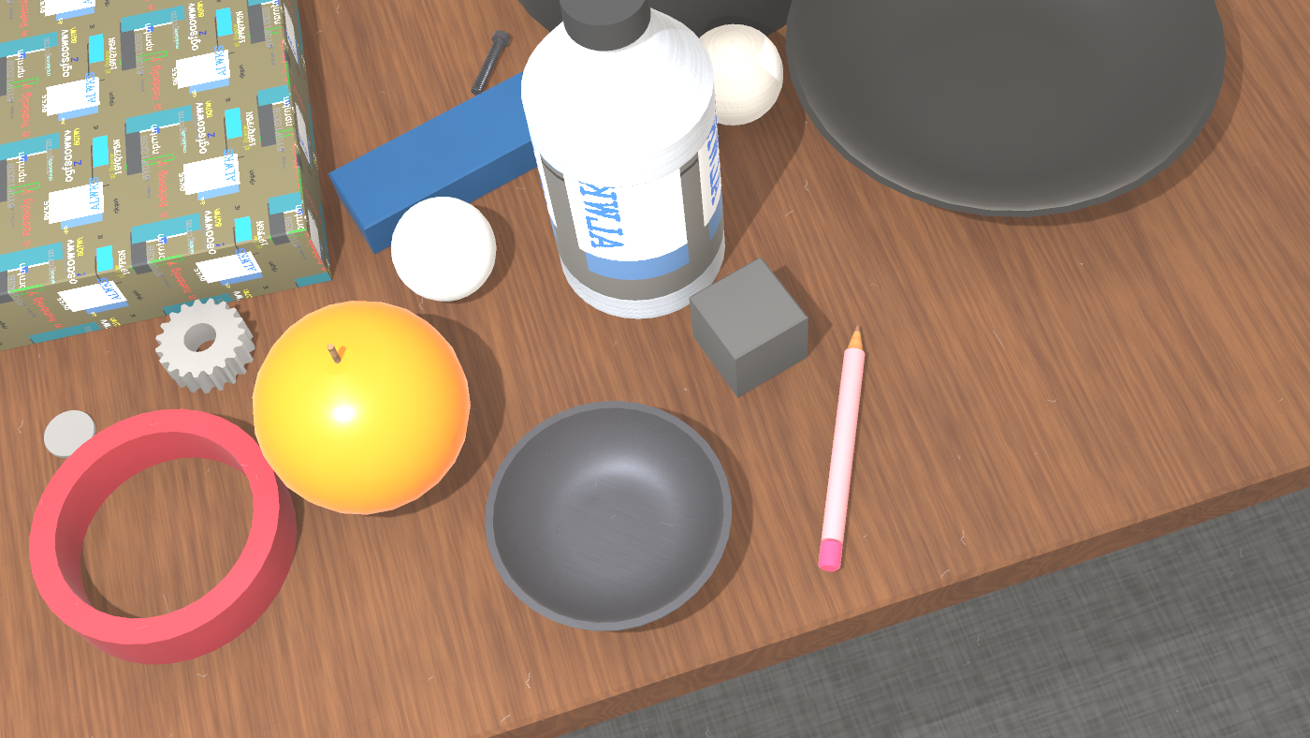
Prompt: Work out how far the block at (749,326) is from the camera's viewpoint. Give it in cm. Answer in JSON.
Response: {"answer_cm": 60.3}

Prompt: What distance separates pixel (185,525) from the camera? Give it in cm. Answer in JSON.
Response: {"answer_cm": 61.8}

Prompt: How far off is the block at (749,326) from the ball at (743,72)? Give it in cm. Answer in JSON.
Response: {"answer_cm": 11.9}

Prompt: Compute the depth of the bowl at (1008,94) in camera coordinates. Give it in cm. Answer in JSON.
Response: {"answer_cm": 68.1}

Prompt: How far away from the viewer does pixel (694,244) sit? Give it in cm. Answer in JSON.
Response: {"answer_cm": 61.5}

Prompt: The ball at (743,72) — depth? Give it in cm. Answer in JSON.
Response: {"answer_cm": 65.5}

